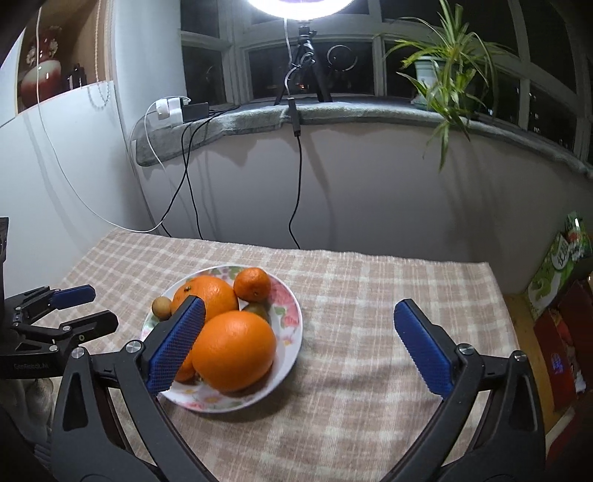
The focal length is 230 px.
Of pixel (210,73) and pixel (349,89), the lower depth value goes to pixel (210,73).
In the depth comparison of pixel (296,320) and pixel (220,131), the closer one is pixel (296,320).
From the look of it, pixel (184,405) is 12.9 cm from the camera.
The distance between the lens and pixel (345,373) is 18.1 cm.
The estimated depth of pixel (478,118) from the camera is 28.5 cm.
The segment joining pixel (220,131) and pixel (349,89) has a length of 86.6 cm.
